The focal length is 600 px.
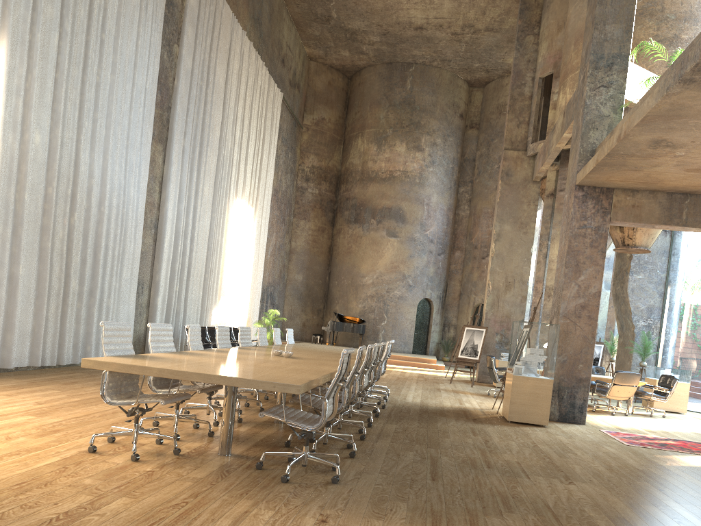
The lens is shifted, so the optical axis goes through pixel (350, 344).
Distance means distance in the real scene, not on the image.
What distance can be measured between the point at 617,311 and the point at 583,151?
8334mm

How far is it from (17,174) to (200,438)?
206 inches

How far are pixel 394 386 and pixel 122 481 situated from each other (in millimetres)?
9215

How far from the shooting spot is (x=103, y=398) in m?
4.61

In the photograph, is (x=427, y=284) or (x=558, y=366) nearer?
(x=558, y=366)

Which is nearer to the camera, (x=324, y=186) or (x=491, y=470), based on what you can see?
(x=491, y=470)

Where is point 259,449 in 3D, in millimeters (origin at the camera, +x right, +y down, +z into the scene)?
(-817, 948, 5419)

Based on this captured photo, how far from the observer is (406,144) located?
76.8ft

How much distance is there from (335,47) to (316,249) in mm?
7646

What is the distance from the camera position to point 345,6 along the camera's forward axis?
64.6 feet

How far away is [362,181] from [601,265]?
51.1 feet

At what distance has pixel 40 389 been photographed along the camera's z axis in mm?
7450

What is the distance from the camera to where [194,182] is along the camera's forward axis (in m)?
13.8

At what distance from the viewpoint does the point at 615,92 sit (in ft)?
31.6

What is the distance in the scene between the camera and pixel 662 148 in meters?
7.60

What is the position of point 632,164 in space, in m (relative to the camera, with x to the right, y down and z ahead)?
(3.94, -2.50, 8.38)

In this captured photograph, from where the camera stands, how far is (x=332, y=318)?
81.5 ft

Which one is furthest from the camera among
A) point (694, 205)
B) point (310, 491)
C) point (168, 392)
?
point (694, 205)

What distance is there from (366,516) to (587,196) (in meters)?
7.79

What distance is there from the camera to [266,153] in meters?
19.2

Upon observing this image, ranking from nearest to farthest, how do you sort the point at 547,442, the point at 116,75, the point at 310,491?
the point at 310,491 → the point at 547,442 → the point at 116,75

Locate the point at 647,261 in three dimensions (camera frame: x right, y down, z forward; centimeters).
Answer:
(775, -217, 1571)

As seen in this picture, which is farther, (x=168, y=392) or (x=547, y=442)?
(x=547, y=442)
